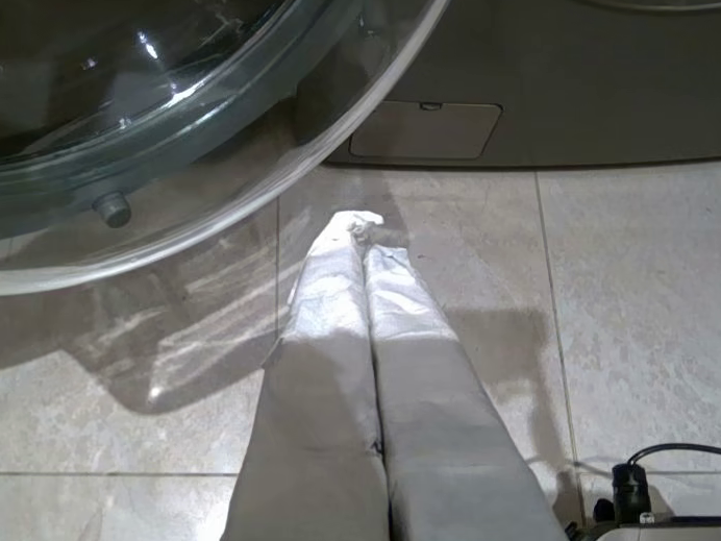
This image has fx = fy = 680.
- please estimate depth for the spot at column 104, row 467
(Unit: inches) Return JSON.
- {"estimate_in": 27.3}
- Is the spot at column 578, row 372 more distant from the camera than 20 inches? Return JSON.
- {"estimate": true}
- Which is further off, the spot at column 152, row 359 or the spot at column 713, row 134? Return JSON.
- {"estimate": "spot at column 713, row 134"}
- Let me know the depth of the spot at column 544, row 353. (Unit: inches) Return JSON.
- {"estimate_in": 31.7}
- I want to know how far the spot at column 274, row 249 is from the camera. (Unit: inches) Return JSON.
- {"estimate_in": 32.2}
